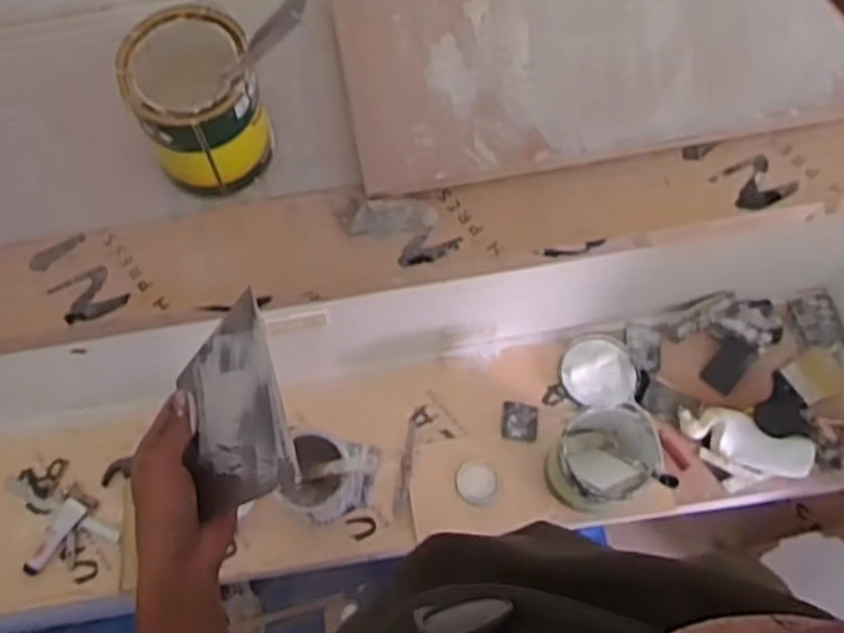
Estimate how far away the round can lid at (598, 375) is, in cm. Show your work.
Opposite edges: (558, 372), (638, 372)
Real size ≈ 18.2 cm
Apparent size = 638 - 558 = 80 px
Focal length ≈ 770 px
Distance = focal length * real size / apparent size = 770 * 18.2 / 80 = 175.2 cm
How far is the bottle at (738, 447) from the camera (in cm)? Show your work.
Opposite edges: (677, 414), (812, 468)
Real size ≈ 31.1 cm
Apparent size = sqrt((812 - 677)^2 + (468 - 414)^2) = 145 px
Distance = focal length * real size / apparent size = 770 * 31.1 / 145 = 165.2 cm
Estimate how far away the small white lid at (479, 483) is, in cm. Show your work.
Opposite edges: (476, 460), (476, 505)
Real size ≈ 9.8 cm
Apparent size = 505 - 460 = 45 px
Distance = focal length * real size / apparent size = 770 * 9.8 / 45 = 167.7 cm
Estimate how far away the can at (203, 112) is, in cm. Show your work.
Opposite edges: (171, 6), (224, 194)
Real size ≈ 16.6 cm
Apparent size = sqrt((224 - 171)^2 + (194 - 6)^2) = 195 px
Distance = focal length * real size / apparent size = 770 * 16.6 / 195 = 65.5 cm
